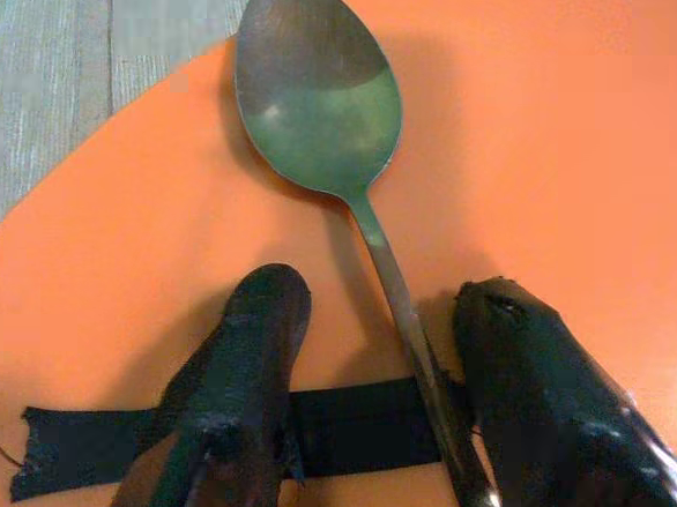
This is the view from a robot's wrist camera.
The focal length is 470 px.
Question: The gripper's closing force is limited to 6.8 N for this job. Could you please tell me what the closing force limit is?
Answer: 6.8 N

Question: What's the depth of the spoon at 336,133 in this frame? Roughly is fine.
Answer: 11 cm.

Question: Which one is closer up, the surface at 372,420 or the surface at 261,442?
Answer: The surface at 261,442.

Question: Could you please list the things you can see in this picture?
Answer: I can see a spoon, an orange surface, a strip of black tape, two dark gripper fingers and a bit of grey wood-look surface.

Question: Depth estimate for the surface at 307,24, please. Roughly is fine.
Answer: 11 cm.

Question: Give me the range from the camera to the surface at 310,147. Roughly is fine.
Answer: 11 cm.

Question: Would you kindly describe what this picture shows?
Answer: A spoon lies on an orange surface between two dark gripper fingers, with a strip of black tape running beneath them.

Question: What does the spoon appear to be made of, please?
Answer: Shiny metal

